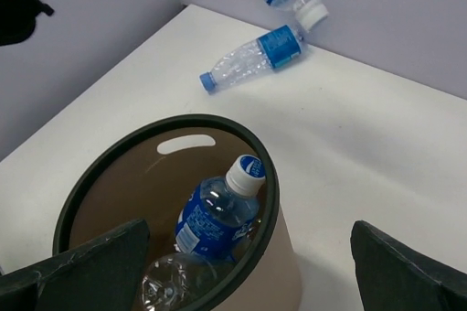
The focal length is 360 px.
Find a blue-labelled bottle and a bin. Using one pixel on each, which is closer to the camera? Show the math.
Blue-labelled bottle: at (259, 57), depth ≈ 71.9 cm
Bin: at (147, 175), depth ≈ 37.3 cm
Depths: 37.3 < 71.9
Answer: bin
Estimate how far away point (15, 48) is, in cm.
74.2
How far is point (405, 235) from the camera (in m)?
0.480
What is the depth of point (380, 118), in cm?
59.2
